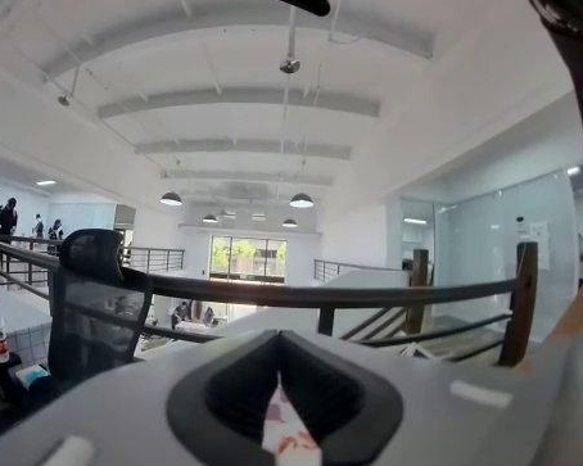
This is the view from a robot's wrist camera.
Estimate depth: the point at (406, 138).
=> approximately 2.679 meters
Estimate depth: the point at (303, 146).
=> approximately 4.285 meters
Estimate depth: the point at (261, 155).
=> approximately 4.460 meters
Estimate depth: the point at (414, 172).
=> approximately 2.616 meters
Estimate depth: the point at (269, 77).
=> approximately 2.503 meters
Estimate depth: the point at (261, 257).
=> approximately 5.293 meters
